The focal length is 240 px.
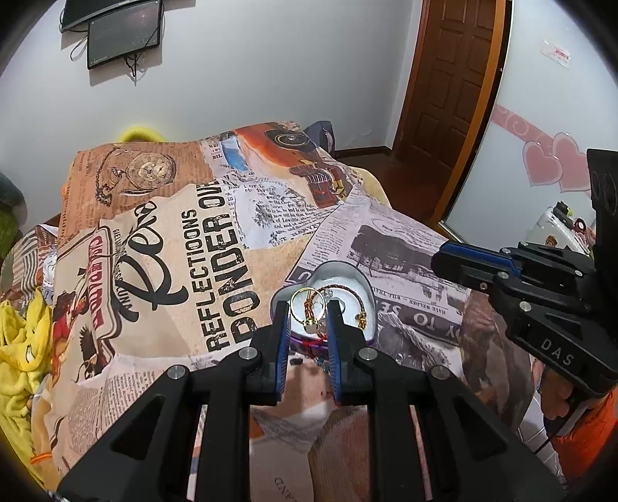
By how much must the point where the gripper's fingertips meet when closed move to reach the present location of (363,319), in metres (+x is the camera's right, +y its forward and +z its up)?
(0.049, 0.075, -0.029)

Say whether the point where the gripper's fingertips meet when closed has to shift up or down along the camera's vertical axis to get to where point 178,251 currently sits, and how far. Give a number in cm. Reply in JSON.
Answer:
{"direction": "up", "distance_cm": 3.1}

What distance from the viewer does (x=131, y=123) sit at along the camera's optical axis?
2.833 feet

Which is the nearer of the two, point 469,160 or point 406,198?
point 469,160

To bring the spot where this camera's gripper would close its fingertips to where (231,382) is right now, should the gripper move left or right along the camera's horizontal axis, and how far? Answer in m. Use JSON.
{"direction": "left", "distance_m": 0.024}

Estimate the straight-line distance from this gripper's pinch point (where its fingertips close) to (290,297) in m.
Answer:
0.10

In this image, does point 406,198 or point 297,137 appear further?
point 406,198

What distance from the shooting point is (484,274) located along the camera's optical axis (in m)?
0.11

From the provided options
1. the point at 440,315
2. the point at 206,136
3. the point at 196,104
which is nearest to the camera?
the point at 440,315

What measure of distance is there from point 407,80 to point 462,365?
7.223 ft

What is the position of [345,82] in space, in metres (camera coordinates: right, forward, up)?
(0.257, 1.410, 1.212)

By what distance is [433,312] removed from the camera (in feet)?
0.75

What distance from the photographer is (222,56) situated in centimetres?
90.0

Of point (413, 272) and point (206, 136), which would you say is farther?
point (206, 136)

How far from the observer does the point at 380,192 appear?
57.0 centimetres

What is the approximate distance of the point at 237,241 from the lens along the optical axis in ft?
0.98

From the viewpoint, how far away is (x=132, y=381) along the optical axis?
13.3cm

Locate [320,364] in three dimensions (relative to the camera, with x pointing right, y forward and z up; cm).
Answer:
(0.9, 19.7, -10.4)

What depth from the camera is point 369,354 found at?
78 millimetres

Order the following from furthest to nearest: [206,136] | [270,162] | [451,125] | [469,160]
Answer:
[451,125] → [206,136] → [469,160] → [270,162]

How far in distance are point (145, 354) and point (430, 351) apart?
27.6 cm

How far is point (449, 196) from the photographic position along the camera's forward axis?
110.7 cm

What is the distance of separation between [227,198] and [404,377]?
1.138 feet

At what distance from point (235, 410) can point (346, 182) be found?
0.48 m

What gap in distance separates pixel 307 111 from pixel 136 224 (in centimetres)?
145.8

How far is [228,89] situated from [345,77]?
2.806ft

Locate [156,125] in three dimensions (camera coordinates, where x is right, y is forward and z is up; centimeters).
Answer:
(-83.4, 96.5, 67.5)
